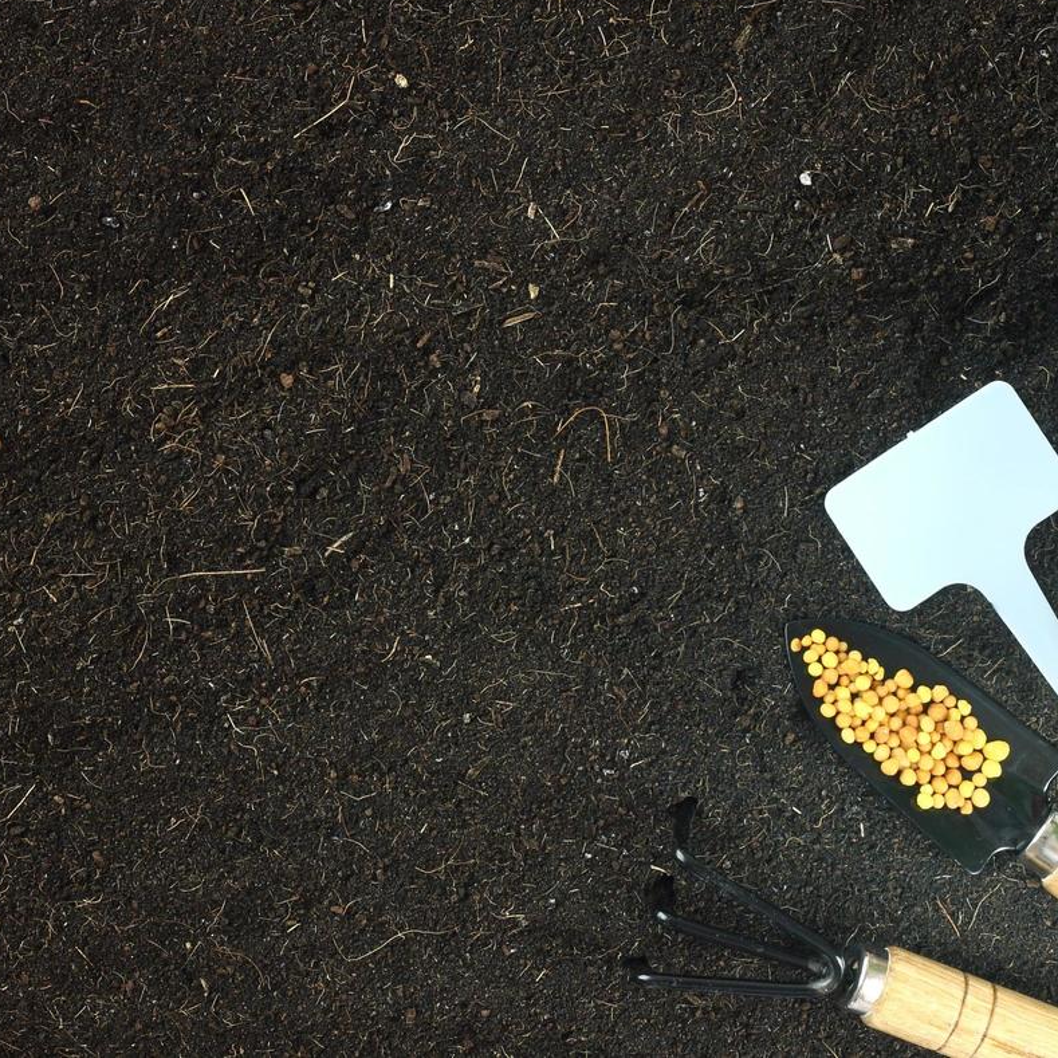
Could you tell me whether the pile of yellow seeds would fit into a gap 12 millimetres wide?
no
Tell me the actual length of the pile of yellow seeds. Reply in plain English.
The longest measurement of the pile of yellow seeds is around 67 millimetres.
